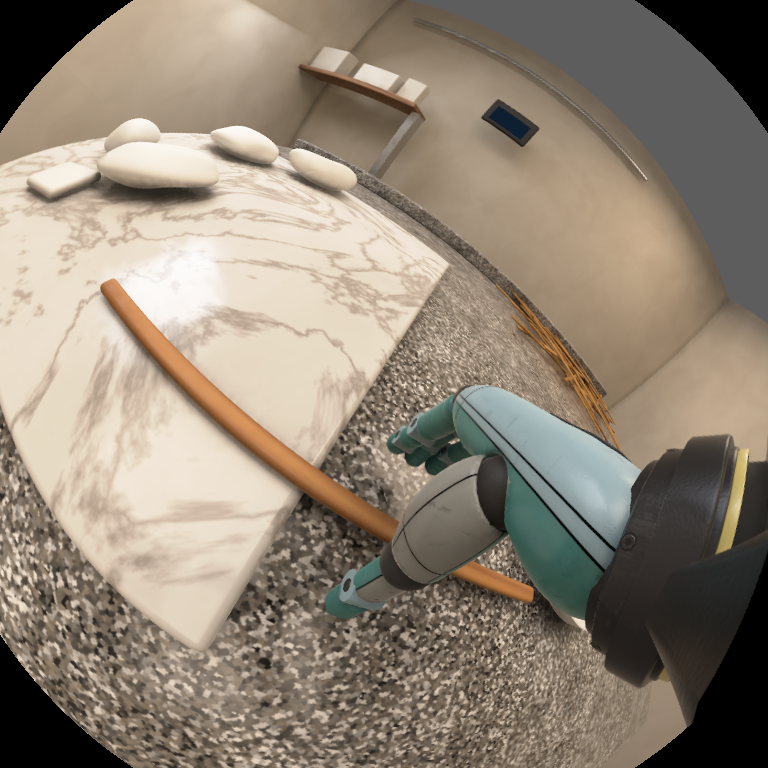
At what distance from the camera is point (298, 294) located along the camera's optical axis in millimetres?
318

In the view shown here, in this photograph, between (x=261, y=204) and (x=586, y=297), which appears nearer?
(x=261, y=204)

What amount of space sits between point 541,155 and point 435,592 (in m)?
2.406

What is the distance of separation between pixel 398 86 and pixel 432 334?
2000 millimetres

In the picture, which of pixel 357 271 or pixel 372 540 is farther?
pixel 357 271

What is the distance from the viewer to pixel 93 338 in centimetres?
13.5

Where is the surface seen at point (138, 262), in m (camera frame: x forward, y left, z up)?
(0.199, 0.272, 0.135)

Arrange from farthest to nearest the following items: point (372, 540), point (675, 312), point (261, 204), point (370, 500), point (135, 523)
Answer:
point (675, 312), point (261, 204), point (370, 500), point (372, 540), point (135, 523)

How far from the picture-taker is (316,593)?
154mm

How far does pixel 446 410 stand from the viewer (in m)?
0.153

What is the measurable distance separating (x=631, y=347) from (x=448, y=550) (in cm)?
280.8

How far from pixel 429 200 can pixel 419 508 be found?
2.254 meters

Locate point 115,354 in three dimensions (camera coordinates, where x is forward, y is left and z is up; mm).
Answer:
(145, 214, 23)

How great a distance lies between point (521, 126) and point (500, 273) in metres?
1.148

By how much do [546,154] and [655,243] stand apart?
113.6 centimetres

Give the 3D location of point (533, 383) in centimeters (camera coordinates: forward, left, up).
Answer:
(69.0, -41.4, 0.1)

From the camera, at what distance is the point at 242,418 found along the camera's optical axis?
17.8cm

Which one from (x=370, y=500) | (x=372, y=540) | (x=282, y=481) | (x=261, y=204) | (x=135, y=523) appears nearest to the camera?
(x=135, y=523)

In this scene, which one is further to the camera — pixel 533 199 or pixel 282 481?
pixel 533 199

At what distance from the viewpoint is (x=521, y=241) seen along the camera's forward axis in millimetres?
1727

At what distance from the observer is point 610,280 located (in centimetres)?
158.6

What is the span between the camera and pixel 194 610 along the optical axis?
9.3cm

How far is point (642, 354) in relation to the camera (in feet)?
5.736
